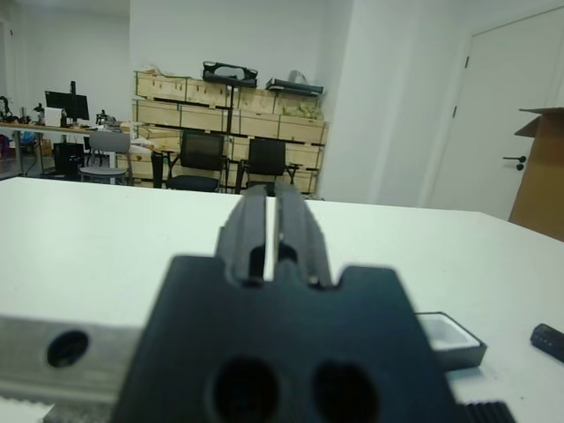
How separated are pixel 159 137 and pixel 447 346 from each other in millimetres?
3212

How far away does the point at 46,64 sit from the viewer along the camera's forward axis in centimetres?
342.0

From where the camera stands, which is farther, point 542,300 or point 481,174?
point 481,174

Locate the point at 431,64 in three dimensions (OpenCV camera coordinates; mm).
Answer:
(1662, -1523, 2636)

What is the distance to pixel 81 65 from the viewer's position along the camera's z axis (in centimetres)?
346.5

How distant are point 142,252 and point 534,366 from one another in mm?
452

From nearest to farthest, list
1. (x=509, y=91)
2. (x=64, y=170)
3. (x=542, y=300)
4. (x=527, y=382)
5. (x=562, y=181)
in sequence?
1. (x=527, y=382)
2. (x=542, y=300)
3. (x=562, y=181)
4. (x=509, y=91)
5. (x=64, y=170)

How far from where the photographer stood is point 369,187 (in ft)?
9.926

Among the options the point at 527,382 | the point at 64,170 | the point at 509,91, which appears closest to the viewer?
the point at 527,382

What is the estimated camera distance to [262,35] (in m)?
3.170

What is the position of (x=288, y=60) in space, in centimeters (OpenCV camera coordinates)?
(24.6, -193.1, 327.5)

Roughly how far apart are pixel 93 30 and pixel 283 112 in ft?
9.075

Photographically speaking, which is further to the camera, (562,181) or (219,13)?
(219,13)

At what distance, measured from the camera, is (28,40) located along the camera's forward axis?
3.306 metres

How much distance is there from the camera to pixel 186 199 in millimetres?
590

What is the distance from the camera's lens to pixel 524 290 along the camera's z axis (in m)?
0.371

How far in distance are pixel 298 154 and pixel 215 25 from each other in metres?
1.833

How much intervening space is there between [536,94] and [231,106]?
267.6cm

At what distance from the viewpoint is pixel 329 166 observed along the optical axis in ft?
9.716

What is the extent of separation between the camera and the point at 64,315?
23.5 centimetres

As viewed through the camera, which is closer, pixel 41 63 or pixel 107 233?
pixel 107 233

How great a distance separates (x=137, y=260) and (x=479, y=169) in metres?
2.776

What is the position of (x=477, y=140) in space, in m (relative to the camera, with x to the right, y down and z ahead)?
(1.836, -0.642, 2.270)
